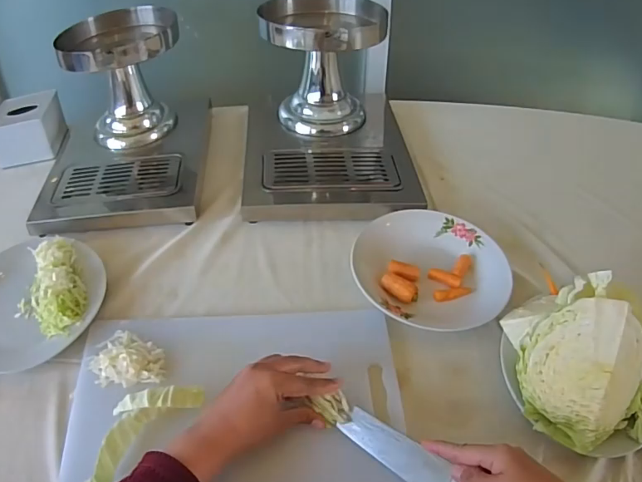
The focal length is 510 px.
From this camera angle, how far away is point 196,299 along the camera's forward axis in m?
0.608

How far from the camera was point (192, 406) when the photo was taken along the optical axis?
47.5 centimetres

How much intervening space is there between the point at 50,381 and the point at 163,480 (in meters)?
0.226

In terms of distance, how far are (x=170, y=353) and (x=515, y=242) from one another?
503 millimetres

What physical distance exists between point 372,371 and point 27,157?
718 mm

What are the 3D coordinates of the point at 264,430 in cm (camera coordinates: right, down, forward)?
(-4.9, 17.2, 43.9)

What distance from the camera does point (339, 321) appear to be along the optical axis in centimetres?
59.6

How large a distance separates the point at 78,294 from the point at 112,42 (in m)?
0.429

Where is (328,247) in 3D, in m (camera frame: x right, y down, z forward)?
(0.010, 0.009, 0.687)

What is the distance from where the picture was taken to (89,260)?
623 mm

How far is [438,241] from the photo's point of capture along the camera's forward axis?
0.674 meters

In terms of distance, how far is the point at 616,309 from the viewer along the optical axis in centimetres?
45.2

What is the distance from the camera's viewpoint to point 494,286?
2.012 feet

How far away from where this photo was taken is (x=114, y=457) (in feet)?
1.421

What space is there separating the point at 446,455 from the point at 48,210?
622mm

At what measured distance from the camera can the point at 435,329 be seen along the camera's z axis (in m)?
0.573

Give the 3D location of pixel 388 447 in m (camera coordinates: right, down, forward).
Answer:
(0.068, 0.195, 0.460)

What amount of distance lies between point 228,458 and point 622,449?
424mm
